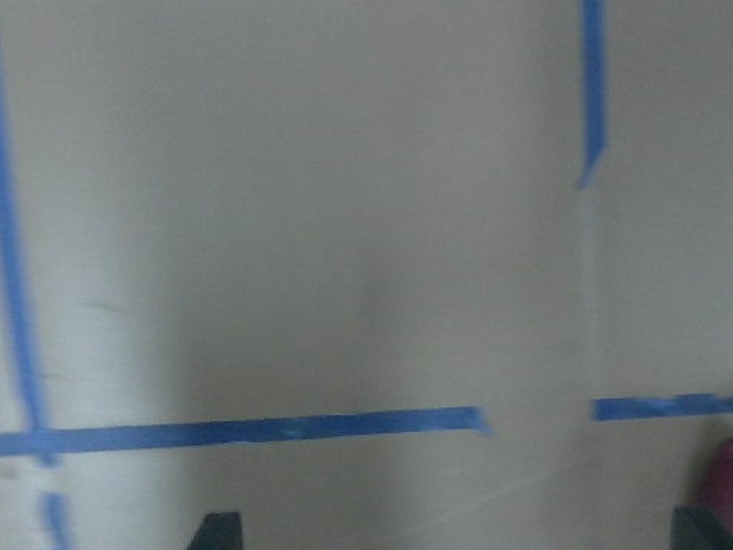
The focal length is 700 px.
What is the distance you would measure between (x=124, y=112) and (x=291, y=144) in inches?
2.75

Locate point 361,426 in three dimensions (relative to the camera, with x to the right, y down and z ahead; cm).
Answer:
(-0.2, 6.9, 32.0)

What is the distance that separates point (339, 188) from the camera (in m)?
0.305

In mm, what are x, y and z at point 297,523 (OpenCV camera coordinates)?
(-32, 115, 326)

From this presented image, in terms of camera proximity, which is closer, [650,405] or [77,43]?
[77,43]

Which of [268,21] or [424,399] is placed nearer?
[268,21]

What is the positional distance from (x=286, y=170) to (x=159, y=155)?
2.10 inches

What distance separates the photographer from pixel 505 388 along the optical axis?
31.9 centimetres

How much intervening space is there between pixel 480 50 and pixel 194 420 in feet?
0.672

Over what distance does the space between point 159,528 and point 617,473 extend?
21.3cm

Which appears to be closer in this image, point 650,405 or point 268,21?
point 268,21

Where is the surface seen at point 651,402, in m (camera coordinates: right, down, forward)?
(0.133, 0.059, 0.322)

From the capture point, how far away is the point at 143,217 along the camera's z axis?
11.97 inches

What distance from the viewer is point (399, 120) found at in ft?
0.987

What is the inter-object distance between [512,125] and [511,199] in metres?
0.032

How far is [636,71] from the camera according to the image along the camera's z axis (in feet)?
0.985

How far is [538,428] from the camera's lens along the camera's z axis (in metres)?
0.322

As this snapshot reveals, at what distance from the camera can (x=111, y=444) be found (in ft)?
1.045

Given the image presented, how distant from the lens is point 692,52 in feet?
0.982

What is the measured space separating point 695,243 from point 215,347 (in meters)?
0.220

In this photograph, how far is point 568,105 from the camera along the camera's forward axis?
0.989 feet
